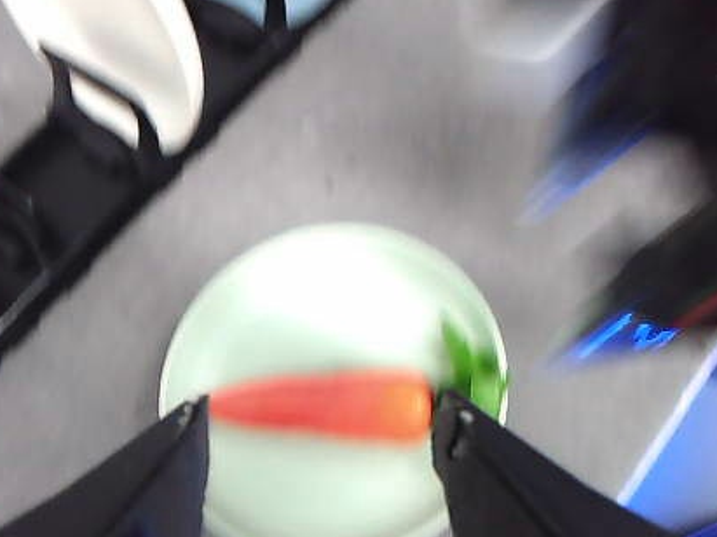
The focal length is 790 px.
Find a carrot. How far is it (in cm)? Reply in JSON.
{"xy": [382, 405], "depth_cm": 43.5}
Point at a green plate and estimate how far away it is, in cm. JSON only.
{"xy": [332, 297], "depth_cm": 50.2}
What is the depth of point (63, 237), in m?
0.547
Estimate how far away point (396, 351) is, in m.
0.477
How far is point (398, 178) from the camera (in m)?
0.538
